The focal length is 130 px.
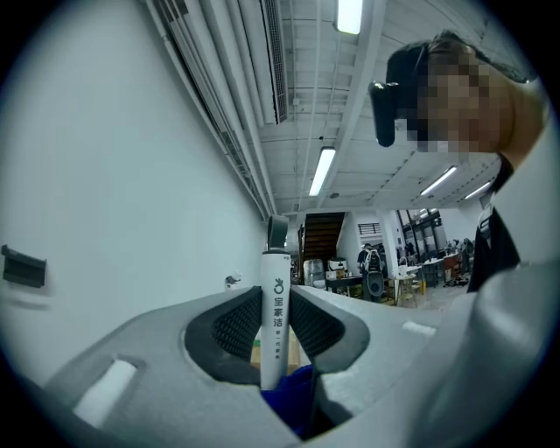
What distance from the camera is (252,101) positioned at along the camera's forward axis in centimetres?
101.4

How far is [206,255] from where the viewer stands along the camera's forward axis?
120.7 centimetres

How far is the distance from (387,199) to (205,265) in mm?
4800

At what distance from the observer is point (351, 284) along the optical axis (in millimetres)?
2470

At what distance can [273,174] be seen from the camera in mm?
2545

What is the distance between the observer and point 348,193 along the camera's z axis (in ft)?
10.61

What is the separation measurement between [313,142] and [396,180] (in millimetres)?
2498

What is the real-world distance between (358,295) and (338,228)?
6.710 feet

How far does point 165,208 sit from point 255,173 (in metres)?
1.40

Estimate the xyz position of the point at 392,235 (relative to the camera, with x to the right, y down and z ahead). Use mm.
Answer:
(3360, 407, 3083)

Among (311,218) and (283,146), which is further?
(311,218)

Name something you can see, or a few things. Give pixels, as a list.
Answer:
- grey cap (277,234)

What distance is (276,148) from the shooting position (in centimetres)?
192.8

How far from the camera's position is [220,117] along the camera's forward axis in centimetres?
114.9

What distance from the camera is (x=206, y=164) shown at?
1.27 m

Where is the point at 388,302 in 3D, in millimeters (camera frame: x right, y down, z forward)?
(2743, 1962, 2330)

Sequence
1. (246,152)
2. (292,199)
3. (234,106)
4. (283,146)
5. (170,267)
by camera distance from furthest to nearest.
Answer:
(292,199) → (283,146) → (246,152) → (234,106) → (170,267)

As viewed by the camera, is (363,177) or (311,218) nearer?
(363,177)
